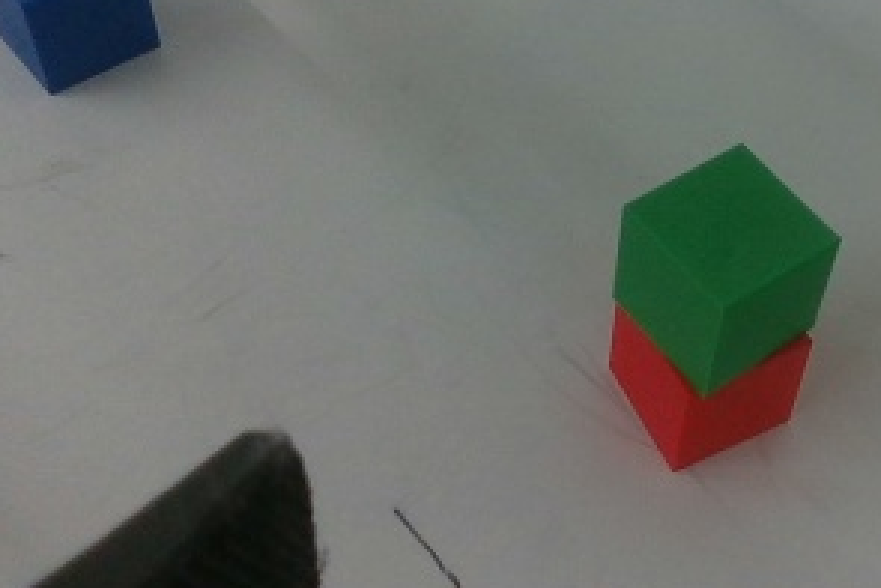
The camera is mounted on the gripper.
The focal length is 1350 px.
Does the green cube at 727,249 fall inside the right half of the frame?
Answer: yes
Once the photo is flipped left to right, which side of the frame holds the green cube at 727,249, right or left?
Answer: left
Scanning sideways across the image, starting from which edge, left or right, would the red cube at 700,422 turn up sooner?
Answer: right
